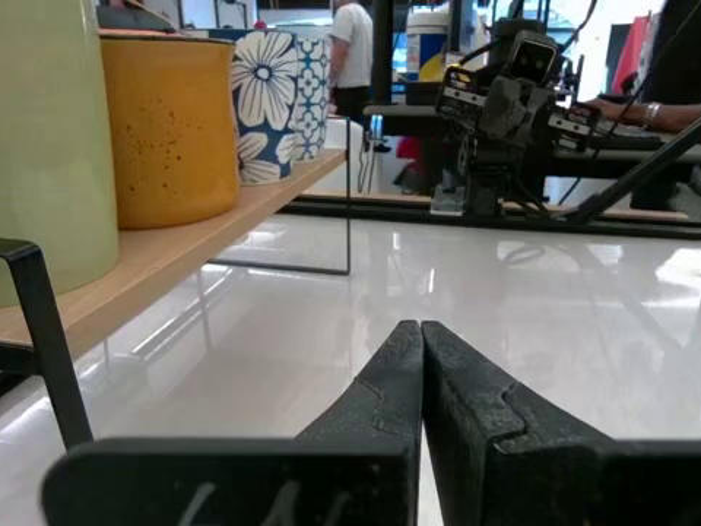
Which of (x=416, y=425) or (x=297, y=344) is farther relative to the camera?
(x=297, y=344)

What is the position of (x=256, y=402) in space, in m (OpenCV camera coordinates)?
(-0.071, 0.107, 0.365)

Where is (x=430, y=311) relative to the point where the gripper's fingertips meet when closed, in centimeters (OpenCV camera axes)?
(6.8, 3.1, 38.3)

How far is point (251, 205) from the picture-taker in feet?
1.040

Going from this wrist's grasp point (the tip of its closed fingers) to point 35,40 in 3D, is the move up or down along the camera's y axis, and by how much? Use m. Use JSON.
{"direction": "up", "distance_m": 0.093}

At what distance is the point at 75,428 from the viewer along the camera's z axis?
17.1cm

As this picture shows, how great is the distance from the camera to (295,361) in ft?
1.355

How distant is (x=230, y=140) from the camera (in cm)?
28.7

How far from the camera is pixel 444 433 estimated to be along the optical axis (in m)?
0.079

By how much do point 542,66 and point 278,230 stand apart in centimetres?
43.1

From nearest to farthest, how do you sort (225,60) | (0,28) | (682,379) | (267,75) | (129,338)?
(0,28)
(225,60)
(267,75)
(682,379)
(129,338)

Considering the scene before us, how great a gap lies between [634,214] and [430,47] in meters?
0.740

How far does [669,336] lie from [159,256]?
1.483ft

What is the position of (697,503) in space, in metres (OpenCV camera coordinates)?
(0.027, 0.019, 0.035)

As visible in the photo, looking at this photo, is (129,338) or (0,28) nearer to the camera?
(0,28)

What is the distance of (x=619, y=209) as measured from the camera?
783 millimetres

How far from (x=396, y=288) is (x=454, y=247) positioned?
0.520 ft

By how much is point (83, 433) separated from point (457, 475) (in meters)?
0.156

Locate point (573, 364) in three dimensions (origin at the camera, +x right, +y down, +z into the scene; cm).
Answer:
(19.3, 8.8, 39.6)

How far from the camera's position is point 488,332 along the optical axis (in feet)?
1.480

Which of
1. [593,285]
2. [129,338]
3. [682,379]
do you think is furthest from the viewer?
[593,285]

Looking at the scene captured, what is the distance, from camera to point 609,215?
0.750 metres

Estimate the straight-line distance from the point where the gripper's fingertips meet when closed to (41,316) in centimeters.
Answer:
12.2

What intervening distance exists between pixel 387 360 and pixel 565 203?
0.838 m

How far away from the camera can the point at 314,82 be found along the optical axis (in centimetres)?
39.9

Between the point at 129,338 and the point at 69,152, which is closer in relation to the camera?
the point at 69,152

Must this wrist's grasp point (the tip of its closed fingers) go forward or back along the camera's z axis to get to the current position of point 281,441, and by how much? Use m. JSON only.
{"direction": "back", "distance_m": 0.072}
